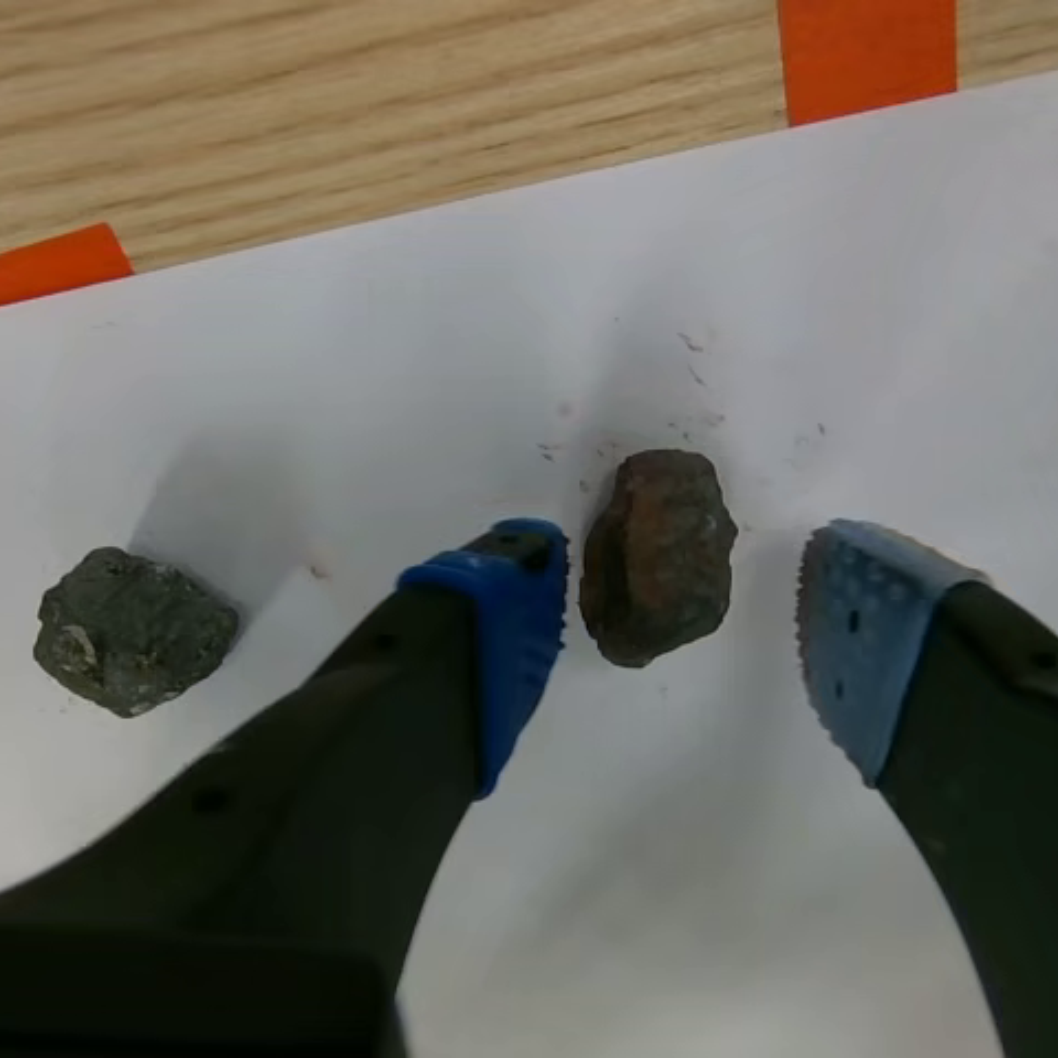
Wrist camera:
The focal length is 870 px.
The grey stone at pixel column 131, row 631 is roughly 2.4 centimeters across.
